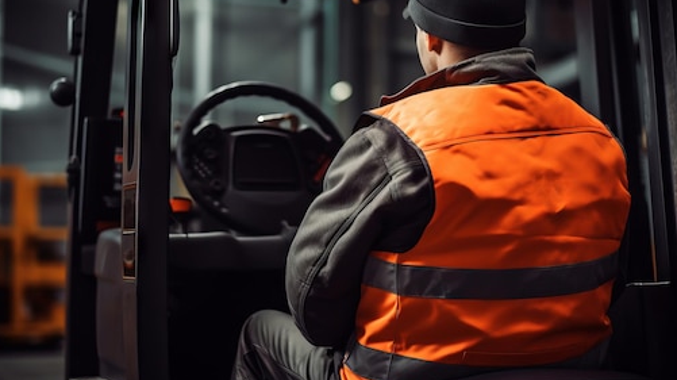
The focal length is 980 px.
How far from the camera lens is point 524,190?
1.84 m

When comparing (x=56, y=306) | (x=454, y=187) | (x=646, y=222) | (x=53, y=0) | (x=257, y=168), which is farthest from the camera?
(x=53, y=0)

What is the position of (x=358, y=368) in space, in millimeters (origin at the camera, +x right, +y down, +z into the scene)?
(40, 351, 1938)

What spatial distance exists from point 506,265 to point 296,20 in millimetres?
18706

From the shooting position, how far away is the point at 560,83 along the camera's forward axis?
305 inches

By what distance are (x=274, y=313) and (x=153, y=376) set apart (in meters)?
0.42

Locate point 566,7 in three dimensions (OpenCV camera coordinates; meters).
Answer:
(2.13, -1.71, 9.17)

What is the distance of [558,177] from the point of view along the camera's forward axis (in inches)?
74.3

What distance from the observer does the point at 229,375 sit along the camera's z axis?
3.17 meters

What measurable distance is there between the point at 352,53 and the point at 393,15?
2.56 feet

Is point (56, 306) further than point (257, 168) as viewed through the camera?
Yes

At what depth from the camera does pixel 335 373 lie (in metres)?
2.06

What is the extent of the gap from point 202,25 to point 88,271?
49.2 ft

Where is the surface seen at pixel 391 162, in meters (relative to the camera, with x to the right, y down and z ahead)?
(0.10, -0.05, 1.81)

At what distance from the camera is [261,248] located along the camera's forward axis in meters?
3.00

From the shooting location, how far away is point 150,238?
2.19 metres

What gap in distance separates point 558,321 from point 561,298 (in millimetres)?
46

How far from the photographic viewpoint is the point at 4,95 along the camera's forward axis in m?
17.9

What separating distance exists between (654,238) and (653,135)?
23 cm

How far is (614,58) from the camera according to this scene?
294cm

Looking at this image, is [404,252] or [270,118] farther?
[270,118]

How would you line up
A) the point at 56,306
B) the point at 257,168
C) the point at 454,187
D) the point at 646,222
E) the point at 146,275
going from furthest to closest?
1. the point at 56,306
2. the point at 257,168
3. the point at 646,222
4. the point at 146,275
5. the point at 454,187

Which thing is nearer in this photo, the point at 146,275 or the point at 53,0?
the point at 146,275
